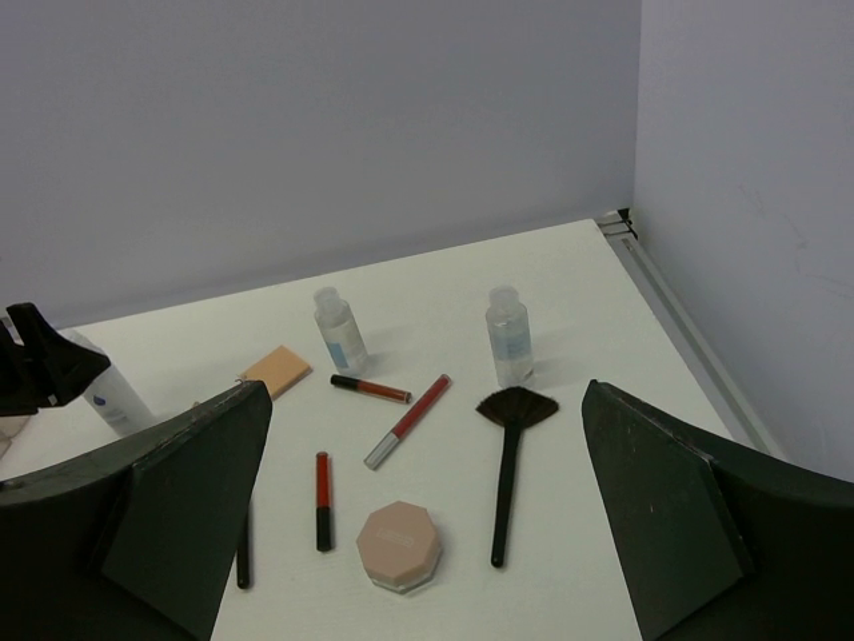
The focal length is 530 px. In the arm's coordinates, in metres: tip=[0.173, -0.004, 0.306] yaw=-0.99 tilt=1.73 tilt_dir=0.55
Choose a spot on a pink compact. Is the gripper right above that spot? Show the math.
Pink compact: pixel (396, 545)
Spot straight below the gripper: below the image
Gap right in the image ≈ -0.084 m
Gap up in the image ≈ 0.103 m
Image right, in the arm's axes = (cos(yaw), sin(yaw)) = (cos(-0.99), sin(-0.99)) = (0.549, -0.836)
Image up, in the arm's axes = (-sin(yaw), cos(yaw)) = (0.836, 0.549)
Move = gap right × image right + gap up × image up = -0.084 × (0.549, -0.836) + 0.103 × (0.836, 0.549) = (0.040, 0.127) m
New position = tip + move = (0.173, -0.004) + (0.040, 0.127) = (0.213, 0.123) m
Distance to move = √(0.040² + 0.127²) = 0.133 m
Lined up (within 0.02 m)? 0.133 ≥ 0.02, so no
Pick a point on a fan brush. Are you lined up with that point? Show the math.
Fan brush: pixel (509, 461)
Spot straight below the gripper: below the image
Gap right in the image ≈ 0.011 m
Gap up in the image ≈ 0.183 m
Image right, in the arm's axes = (cos(yaw), sin(yaw)) = (cos(-0.99), sin(-0.99)) = (0.549, -0.836)
Image up, in the arm's axes = (-sin(yaw), cos(yaw)) = (0.836, 0.549)
Move = gap right × image right + gap up × image up = 0.011 × (0.549, -0.836) + 0.183 × (0.836, 0.549) = (0.159, 0.091) m
New position = tip + move = (0.173, -0.004) + (0.159, 0.091) = (0.332, 0.087) m
Distance to move = √(0.159² + 0.091²) = 0.183 m
Lined up (within 0.02 m)? 0.183 ≥ 0.02, so no
